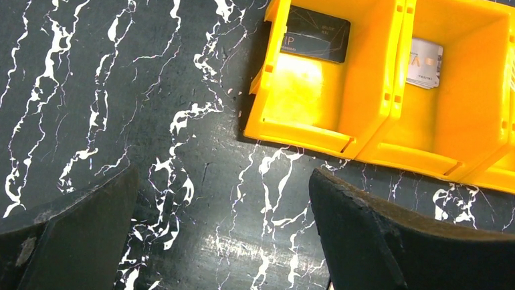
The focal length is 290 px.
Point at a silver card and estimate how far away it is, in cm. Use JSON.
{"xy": [425, 63], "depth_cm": 35.0}
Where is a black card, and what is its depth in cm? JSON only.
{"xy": [315, 39], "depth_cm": 33.8}
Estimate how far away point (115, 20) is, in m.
0.321
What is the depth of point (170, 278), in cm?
30.2
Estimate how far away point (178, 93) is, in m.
0.321
